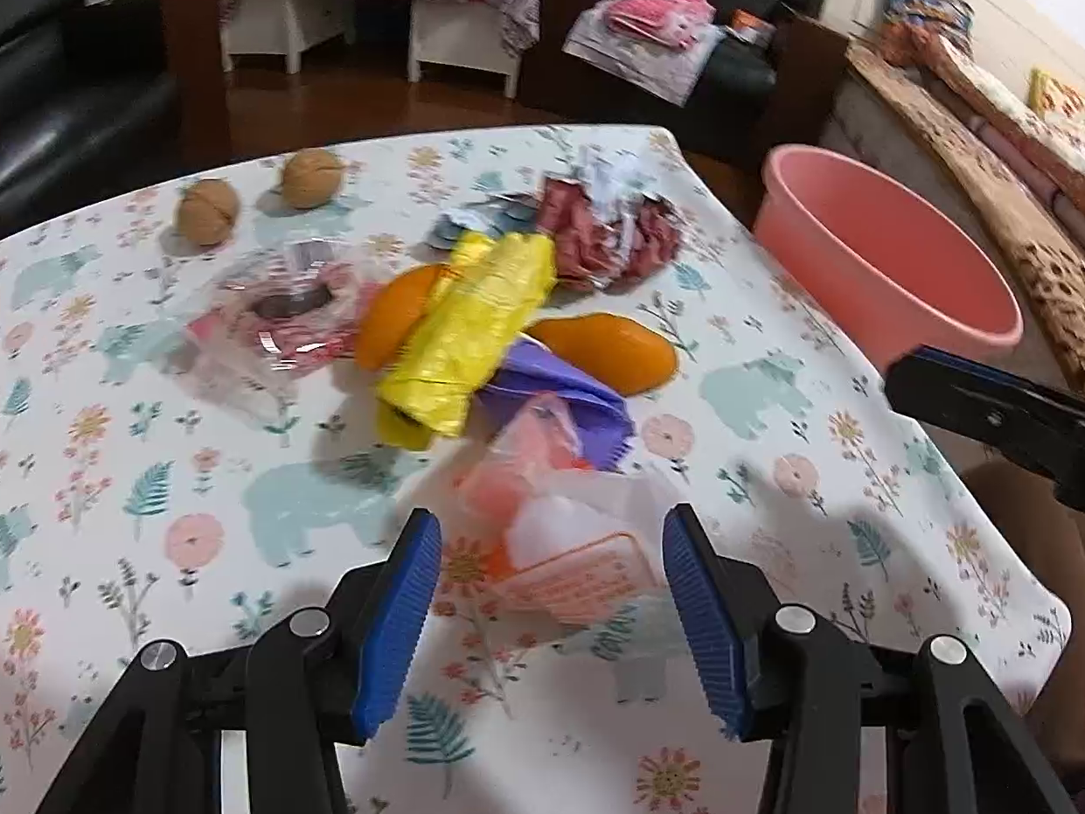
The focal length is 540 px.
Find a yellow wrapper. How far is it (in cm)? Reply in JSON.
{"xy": [461, 341], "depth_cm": 16.8}
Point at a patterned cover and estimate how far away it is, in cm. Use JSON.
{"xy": [232, 507], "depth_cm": 15.9}
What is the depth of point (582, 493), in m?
0.145
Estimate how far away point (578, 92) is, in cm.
147.0
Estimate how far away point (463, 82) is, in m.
1.651
